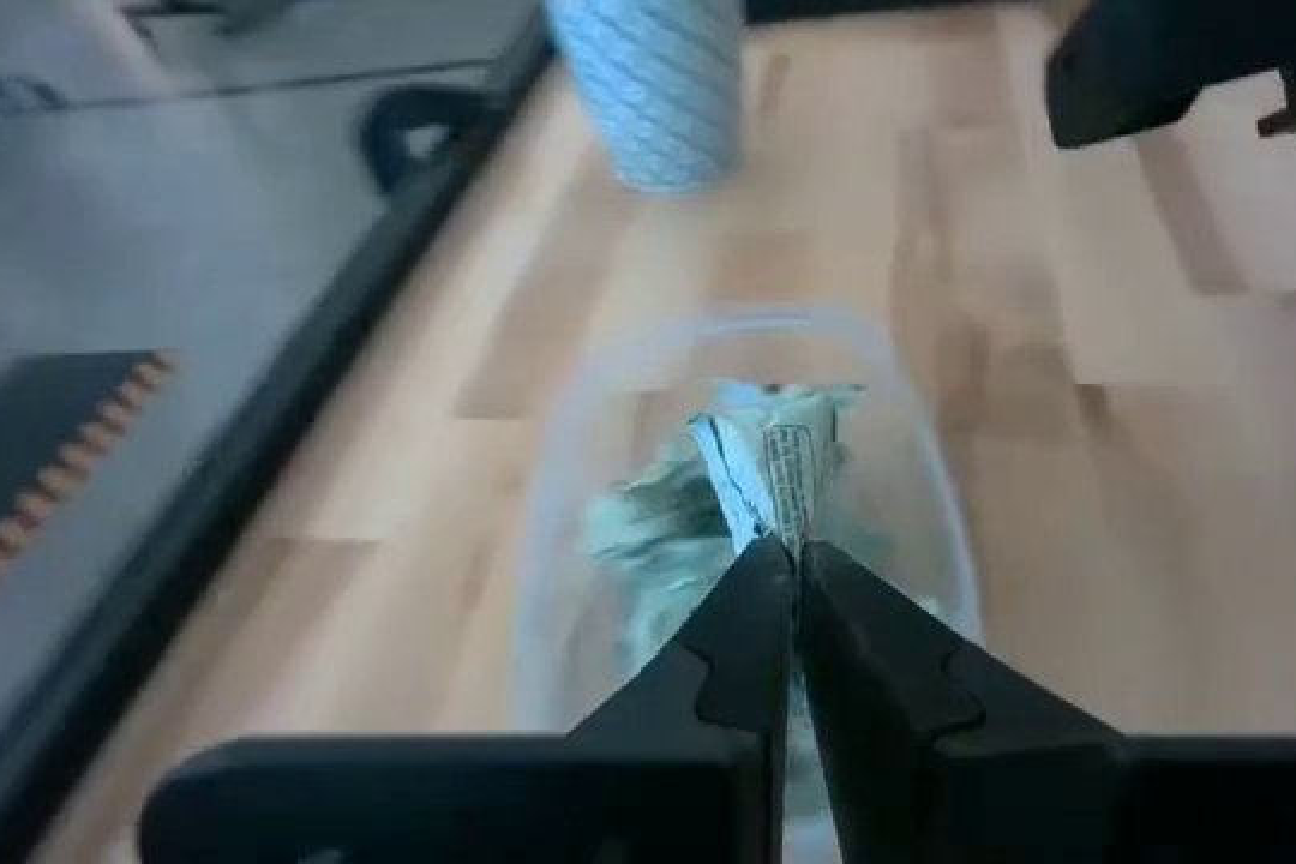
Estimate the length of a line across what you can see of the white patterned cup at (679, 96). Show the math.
Physical size ≈ 7.0 cm
Edge pixels: (579, 96), (740, 96)
Size in pixels = 740 - 579 = 161 px
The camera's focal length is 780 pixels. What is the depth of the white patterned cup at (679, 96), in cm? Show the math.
Depth = focal length * physical size / size in pixels = 780 * 7.0 / 161 = 33.9 cm
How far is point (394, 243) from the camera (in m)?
0.345
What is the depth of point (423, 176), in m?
0.383
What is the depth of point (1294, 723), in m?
0.173
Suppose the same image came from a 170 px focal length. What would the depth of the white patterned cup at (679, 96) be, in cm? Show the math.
Depth = focal length * physical size / size in pixels = 170 * 7.0 / 161 = 7.4 cm
